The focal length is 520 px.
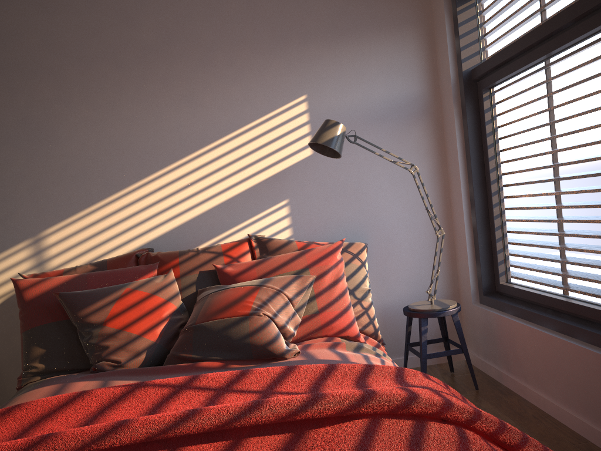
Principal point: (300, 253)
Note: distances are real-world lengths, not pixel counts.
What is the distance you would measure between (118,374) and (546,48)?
244 cm

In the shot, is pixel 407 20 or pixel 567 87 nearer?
pixel 567 87

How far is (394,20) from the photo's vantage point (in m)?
3.33

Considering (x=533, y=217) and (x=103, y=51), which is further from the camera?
(x=103, y=51)

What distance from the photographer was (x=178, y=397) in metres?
1.65

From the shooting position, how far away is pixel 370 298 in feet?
9.97

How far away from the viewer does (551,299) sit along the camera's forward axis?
266cm

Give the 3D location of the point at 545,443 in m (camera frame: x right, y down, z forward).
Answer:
(1.07, 0.83, 2.28)

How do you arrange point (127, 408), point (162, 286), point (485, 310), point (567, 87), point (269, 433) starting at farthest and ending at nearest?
point (485, 310), point (162, 286), point (567, 87), point (127, 408), point (269, 433)

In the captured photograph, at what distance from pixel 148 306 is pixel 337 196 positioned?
1424 millimetres

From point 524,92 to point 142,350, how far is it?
2336 mm

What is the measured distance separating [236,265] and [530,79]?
71.8 inches

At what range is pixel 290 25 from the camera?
3.27 metres

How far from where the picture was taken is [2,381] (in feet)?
10.6

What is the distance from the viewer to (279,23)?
10.7 feet

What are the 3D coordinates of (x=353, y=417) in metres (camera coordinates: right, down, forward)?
(0.15, 0.45, 1.45)

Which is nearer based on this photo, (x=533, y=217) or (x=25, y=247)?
(x=533, y=217)

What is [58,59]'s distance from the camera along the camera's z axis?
3.14 meters

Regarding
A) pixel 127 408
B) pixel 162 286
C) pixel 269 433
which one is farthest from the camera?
pixel 162 286

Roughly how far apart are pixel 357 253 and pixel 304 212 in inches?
18.0

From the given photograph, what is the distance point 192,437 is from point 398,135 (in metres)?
2.52

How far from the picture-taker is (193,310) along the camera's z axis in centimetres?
262

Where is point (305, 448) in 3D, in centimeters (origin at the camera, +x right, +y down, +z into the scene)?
(1, 51, 136)
